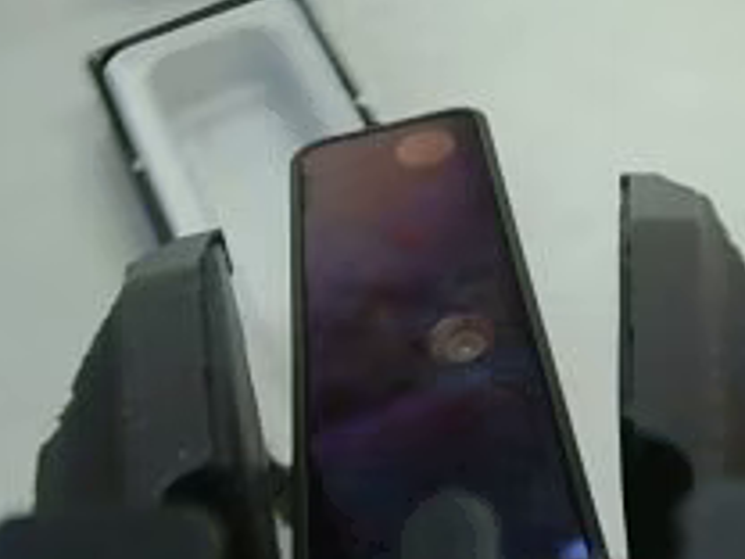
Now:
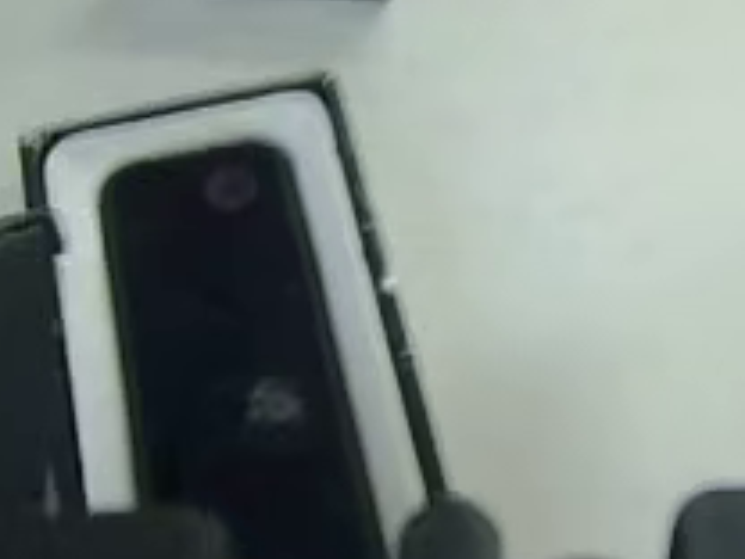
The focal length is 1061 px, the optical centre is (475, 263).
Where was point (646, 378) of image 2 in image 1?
[554, 150]
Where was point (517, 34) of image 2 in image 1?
out of view
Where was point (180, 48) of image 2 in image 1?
out of view
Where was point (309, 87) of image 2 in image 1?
out of view
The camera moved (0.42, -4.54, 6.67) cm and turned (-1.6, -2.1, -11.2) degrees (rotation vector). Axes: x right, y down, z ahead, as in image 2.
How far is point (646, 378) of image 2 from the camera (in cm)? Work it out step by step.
Match in image 1: (554, 150)
Lens distortion: small
With the camera's turn undone = (554, 150) rotated by (1.6, 2.1, 11.2) degrees = (617, 141)
Parallax in y = 141 - 378 = -237 px
Pixels from centre = 141 - 263 = -122 px
Depth = (focal length * move down - pixels from centre * move ahead) / parallax = (1061 * (-4.54) - (-122) * 6.67) / (-237) = (-4816.94 - (-813.74)) / (-237) = -4003.2 / (-237) = 16.9 cm
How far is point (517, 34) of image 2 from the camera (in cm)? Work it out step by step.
Match in image 1: out of view, so can't triangulate
Depth ≈ 19.6 cm
